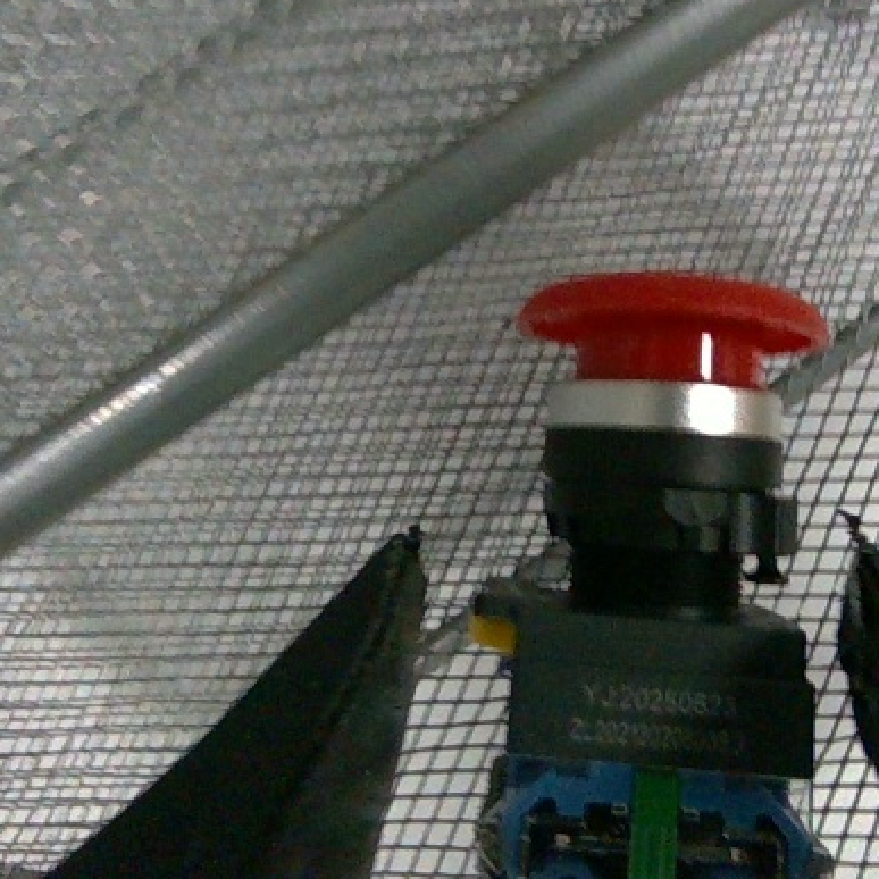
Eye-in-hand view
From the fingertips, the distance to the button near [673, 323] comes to 1.1 in.
